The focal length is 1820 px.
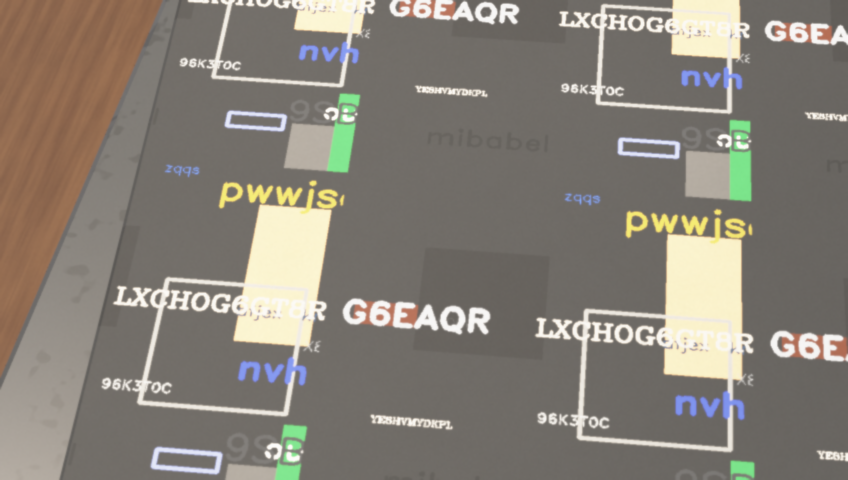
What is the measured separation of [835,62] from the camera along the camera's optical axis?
38.3cm

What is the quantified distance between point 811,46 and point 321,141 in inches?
4.18

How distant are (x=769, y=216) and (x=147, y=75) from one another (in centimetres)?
18.0

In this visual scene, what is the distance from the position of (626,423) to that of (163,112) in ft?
0.387

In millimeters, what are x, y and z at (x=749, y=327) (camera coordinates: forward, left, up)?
(343, -61, -16)

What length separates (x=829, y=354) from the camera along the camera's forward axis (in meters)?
0.339

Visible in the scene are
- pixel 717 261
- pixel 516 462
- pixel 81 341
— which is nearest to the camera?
pixel 516 462

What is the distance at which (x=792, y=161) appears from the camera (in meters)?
0.367

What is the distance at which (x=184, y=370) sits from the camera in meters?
0.339

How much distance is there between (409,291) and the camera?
349 mm

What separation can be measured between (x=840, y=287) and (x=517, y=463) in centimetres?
7.4

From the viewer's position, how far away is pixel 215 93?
14.96 inches

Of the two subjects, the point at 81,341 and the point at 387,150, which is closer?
the point at 387,150

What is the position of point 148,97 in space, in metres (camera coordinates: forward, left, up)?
(0.463, 0.070, 0.036)

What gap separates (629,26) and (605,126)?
2.9 centimetres

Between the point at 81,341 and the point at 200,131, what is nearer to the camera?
the point at 200,131

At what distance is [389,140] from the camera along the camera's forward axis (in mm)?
372

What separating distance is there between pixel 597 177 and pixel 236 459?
0.094m

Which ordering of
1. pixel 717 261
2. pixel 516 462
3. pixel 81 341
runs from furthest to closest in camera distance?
pixel 81 341, pixel 717 261, pixel 516 462

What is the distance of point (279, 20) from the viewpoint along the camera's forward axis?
392 millimetres

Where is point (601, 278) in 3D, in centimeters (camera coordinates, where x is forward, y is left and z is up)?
(35.0, -3.4, -0.7)

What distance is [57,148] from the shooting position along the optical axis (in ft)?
4.889
